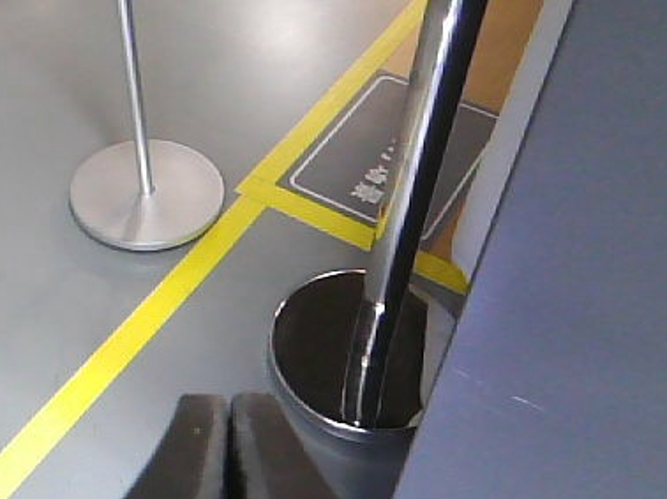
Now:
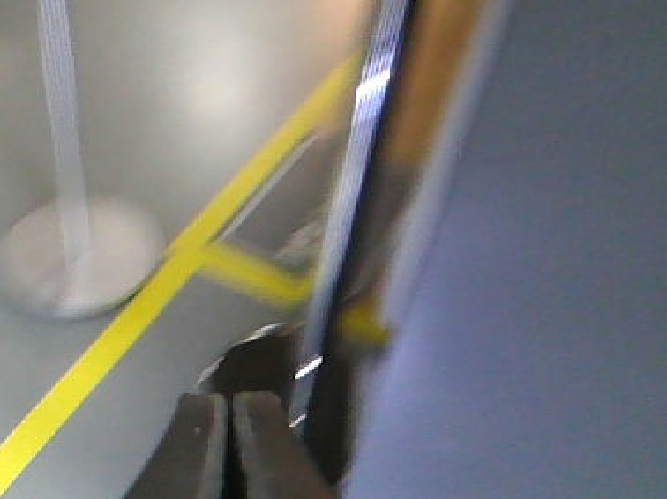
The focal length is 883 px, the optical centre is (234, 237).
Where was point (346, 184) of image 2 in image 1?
[422, 125]
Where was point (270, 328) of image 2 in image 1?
[337, 273]
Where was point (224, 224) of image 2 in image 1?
[294, 164]
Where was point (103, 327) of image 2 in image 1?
[172, 264]
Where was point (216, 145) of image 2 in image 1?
[286, 83]
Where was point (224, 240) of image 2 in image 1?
[293, 180]
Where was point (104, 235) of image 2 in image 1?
[174, 173]
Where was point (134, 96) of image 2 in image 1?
[205, 32]
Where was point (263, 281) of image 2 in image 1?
[332, 221]
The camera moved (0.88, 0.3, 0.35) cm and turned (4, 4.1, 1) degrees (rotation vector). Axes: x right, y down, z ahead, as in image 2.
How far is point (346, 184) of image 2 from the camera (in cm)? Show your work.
Match in image 1: (422, 125)
Lens distortion: small
Corrected for the turn = (422, 125) rotated by (-4, -4.1, -1) degrees = (354, 186)
Disparity in x = 354 - 346 = 8 px, too small to triangulate
Depth by eye ≈ 104.7 cm
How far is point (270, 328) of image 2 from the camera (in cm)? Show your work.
Match in image 1: (337, 273)
Lens distortion: small
Corrected for the turn = (337, 273) rotated by (-4, -4.1, -1) degrees = (275, 333)
Disparity in x = 275 - 270 = 5 px, too small to triangulate
Depth by eye ≈ 143.9 cm
